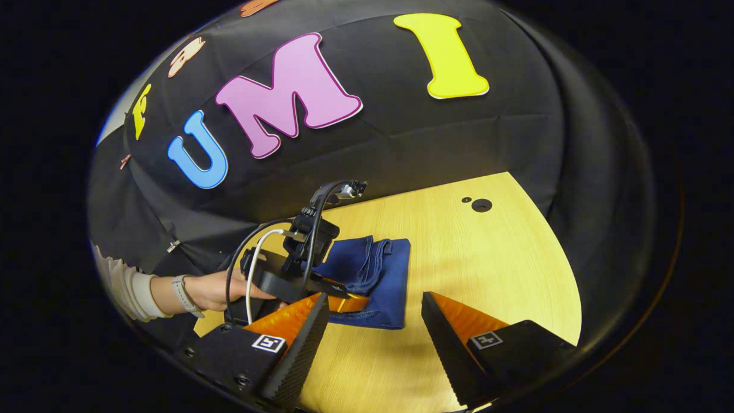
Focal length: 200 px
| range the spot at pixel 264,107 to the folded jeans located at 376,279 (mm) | 552 |
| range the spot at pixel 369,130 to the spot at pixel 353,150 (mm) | 81 |
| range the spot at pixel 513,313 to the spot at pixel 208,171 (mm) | 1016 |
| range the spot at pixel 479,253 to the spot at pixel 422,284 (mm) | 136 |
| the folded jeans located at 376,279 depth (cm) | 34 |
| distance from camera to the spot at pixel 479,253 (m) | 0.33 |
